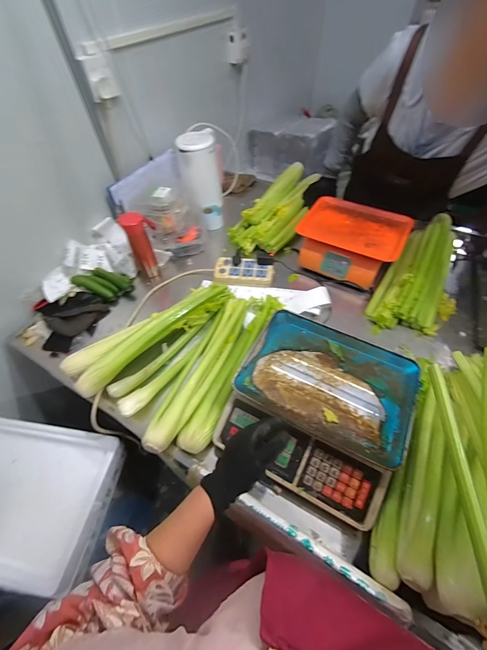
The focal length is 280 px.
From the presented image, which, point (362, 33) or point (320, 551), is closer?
point (320, 551)

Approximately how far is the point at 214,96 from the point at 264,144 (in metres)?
0.288

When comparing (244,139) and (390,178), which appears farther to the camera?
(244,139)

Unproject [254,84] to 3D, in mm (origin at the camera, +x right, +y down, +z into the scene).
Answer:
(70, -1598, 1858)

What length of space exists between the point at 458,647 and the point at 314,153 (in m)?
1.474

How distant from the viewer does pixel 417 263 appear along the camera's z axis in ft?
2.630

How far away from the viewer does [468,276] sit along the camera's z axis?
33.36 inches

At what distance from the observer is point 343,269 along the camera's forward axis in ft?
2.726

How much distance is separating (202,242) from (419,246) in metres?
0.680

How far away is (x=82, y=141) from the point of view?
0.736 metres

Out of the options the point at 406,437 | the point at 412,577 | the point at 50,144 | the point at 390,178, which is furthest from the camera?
the point at 390,178

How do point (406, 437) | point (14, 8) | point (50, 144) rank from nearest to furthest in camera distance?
1. point (406, 437)
2. point (14, 8)
3. point (50, 144)

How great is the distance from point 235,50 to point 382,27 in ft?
3.026

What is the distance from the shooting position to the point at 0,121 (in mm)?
628

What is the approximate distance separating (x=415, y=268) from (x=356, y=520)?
655 mm

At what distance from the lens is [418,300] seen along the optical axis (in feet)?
2.434

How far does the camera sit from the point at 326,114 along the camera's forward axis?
1.569m

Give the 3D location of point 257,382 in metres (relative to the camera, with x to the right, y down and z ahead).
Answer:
(0.028, 0.116, 0.567)

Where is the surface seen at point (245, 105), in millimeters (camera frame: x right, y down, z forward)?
(7, -914, 1163)

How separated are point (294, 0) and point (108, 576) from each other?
233.4 centimetres

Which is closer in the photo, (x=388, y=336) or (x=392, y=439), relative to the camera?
(x=392, y=439)

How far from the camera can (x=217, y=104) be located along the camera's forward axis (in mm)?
1178

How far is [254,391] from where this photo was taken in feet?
1.807
